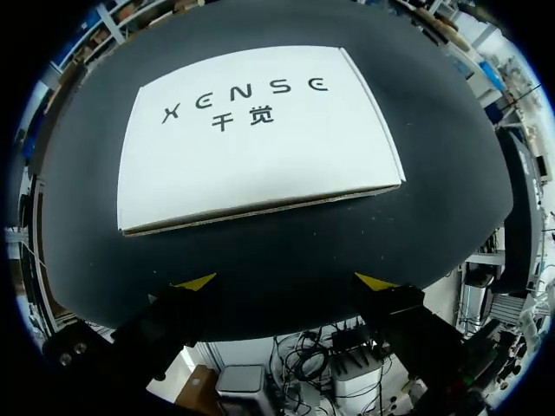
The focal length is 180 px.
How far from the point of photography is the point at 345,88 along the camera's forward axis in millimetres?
102

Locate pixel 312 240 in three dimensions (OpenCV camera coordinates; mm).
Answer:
(20, 19, 134)

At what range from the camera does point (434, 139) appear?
0.155m

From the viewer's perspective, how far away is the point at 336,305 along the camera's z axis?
0.129m

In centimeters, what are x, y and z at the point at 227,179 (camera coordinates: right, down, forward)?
(-3.0, -1.8, 9.2)

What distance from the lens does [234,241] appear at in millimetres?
132

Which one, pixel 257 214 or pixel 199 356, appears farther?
pixel 199 356

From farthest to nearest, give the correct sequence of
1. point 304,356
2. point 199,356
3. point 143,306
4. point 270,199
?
point 199,356 > point 304,356 > point 143,306 > point 270,199

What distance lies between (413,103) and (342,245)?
209 mm

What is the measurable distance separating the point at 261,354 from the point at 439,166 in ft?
3.277

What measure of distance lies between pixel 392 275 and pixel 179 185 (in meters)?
0.174

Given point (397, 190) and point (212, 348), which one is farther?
point (212, 348)

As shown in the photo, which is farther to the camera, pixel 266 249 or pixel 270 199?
pixel 266 249

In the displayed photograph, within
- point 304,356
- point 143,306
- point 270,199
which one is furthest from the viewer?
point 304,356

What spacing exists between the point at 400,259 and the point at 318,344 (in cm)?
84.1

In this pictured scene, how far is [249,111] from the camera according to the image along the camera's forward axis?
0.315ft

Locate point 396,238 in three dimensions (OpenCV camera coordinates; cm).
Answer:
(9.7, 2.1, 13.7)

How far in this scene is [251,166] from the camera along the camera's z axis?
0.305 ft

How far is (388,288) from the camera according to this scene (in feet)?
0.260

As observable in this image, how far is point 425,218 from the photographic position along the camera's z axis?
14.1 cm

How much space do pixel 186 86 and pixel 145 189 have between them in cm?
8.3

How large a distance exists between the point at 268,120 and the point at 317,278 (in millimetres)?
114

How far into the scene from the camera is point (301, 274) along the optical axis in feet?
0.429
